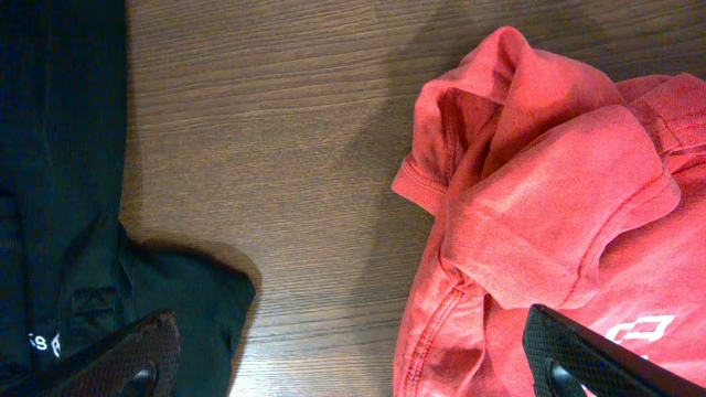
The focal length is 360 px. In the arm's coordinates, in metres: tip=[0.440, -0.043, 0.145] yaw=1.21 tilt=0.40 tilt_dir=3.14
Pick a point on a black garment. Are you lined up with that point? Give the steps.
Black garment: at (82, 282)
Spot straight below the gripper: (385, 229)
Error right in the image ≈ -0.217 m
Error up in the image ≈ -0.043 m
Image right, in the arm's axes = (cos(yaw), sin(yaw)) = (cos(1.21), sin(1.21)) = (0.353, 0.936)
Image up, in the arm's axes = (-sin(yaw), cos(yaw)) = (-0.936, 0.353)
Move = error right × image right + error up × image up = -0.217 × (0.353, 0.936) + (-0.043) × (-0.936, 0.353) = (-0.036, -0.218) m
Goal = tip + move = (0.440, -0.043) + (-0.036, -0.218) = (0.404, -0.261) m
Length of the move = √((-0.036)² + (-0.218)²) = 0.221 m
Lined up (within 0.02 m)? 0.221 ≥ 0.02, so no
